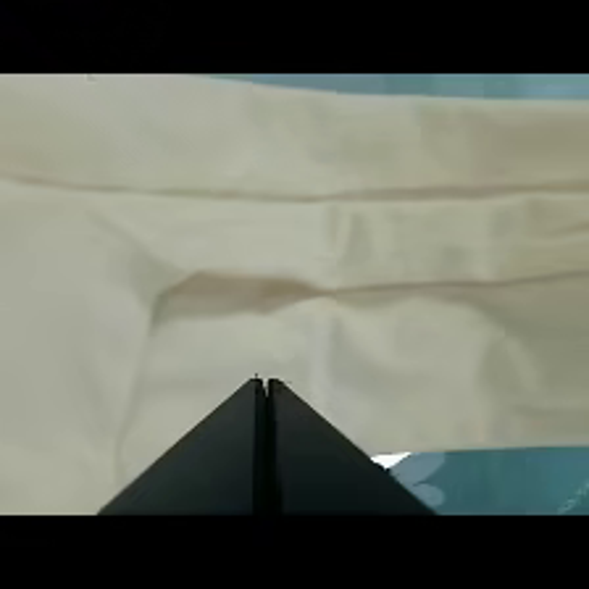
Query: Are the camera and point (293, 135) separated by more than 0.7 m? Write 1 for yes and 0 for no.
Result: 0
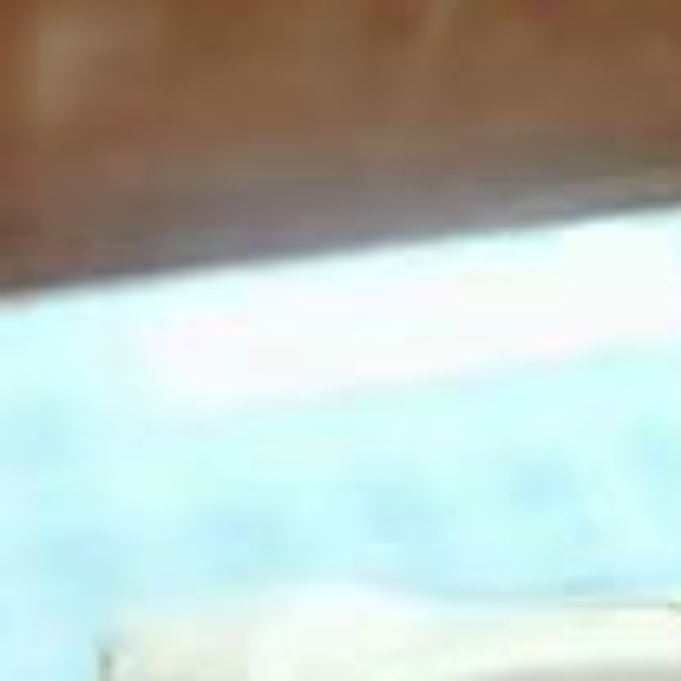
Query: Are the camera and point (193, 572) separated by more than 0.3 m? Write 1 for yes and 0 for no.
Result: 1
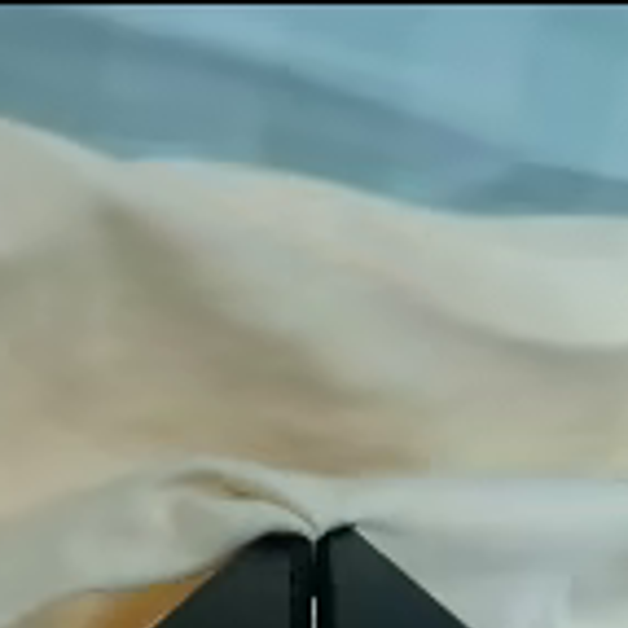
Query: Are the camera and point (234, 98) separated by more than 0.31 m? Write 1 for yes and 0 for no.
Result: 0
